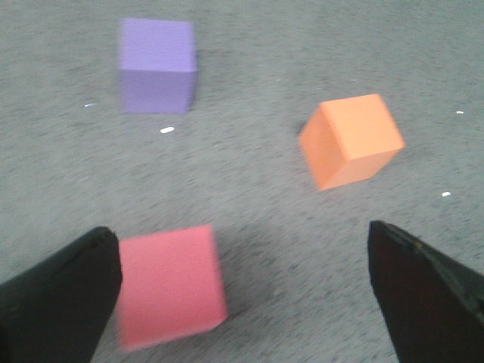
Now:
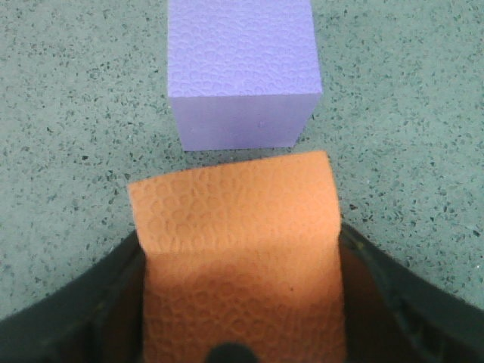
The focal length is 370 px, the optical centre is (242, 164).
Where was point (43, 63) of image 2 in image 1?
[38, 63]
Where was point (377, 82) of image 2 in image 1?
[233, 84]
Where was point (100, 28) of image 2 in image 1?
[74, 47]
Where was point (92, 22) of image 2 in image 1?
[69, 44]
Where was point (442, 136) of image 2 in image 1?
[266, 112]
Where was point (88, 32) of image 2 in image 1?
[66, 49]
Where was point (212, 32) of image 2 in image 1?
[140, 44]
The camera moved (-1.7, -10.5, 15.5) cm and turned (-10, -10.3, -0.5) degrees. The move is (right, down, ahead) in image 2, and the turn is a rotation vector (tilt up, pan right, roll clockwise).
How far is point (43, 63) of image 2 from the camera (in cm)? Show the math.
Same point in image 1: (38, 63)
Lens distortion: small
Corrected for the turn = (38, 63) rotated by (10, 10.3, 0.5) degrees = (109, -1)
Disparity in x = 109 − 43 = 66 px
Pixels from centre = 109 − 242 = -133 px
Depth = (focal length × move right − pixels from centre × move ahead) / disparity = (370 × (-1.7) − (-133) × 15.5) / 66 = (-629 − (-2061.5)) / 66 = 1432.5 / 66 = 21.7 cm
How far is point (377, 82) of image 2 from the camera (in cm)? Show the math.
Same point in image 1: (233, 84)
Lens distortion: small
Corrected for the turn = (233, 84) rotated by (10, 10.3, 0.5) degrees = (303, 12)
Disparity in x = 303 − 377 = -74 px
Pixels from centre = 303 − 242 = 61 px
Depth = (focal length × move right − pixels from centre × move ahead) / disparity = (370 × (-1.7) − 61 × 15.5) / (-74) = (-629 − 945.5) / (-74) = -1574.5 / (-74) = 21.3 cm
